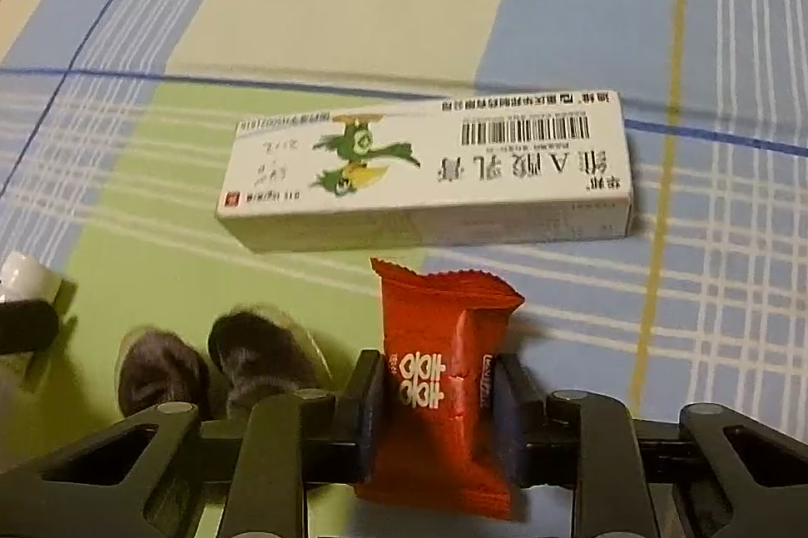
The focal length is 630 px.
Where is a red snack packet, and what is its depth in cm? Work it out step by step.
Position in the image: (445, 325)
Edges: (433, 507), (449, 271)
Span in pixels = √((449 − 433)² + (507 − 271)²) = 237 px
True span ≈ 5.4 cm
Depth = focal length × true span / span in pixels = 630 × 5.4 / 237 = 14.4 cm
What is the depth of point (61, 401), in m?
0.196
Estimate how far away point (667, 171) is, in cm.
19.1
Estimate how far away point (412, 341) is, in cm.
13.8
